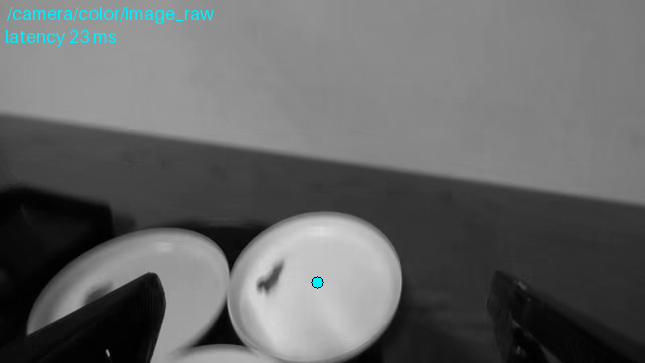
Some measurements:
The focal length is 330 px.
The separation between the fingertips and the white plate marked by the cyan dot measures 29 centimeters.
